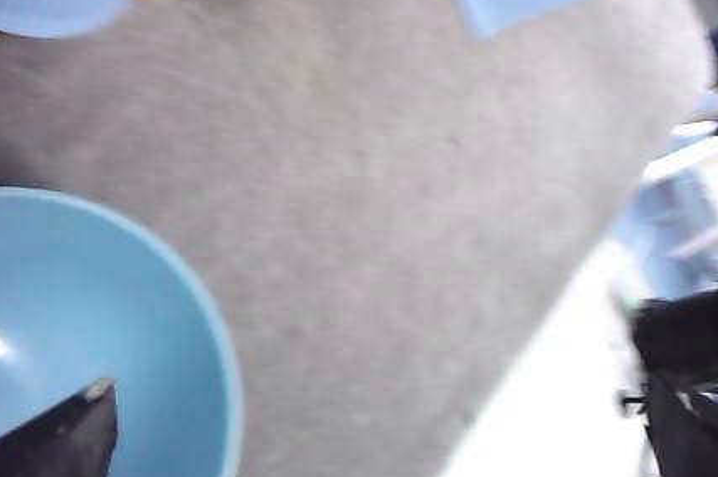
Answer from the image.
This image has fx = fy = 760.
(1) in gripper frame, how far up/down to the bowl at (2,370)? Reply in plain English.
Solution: Move the gripper 5.4 centimeters down.
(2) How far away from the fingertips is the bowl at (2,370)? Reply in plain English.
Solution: About 16.1 centimeters straight-line.
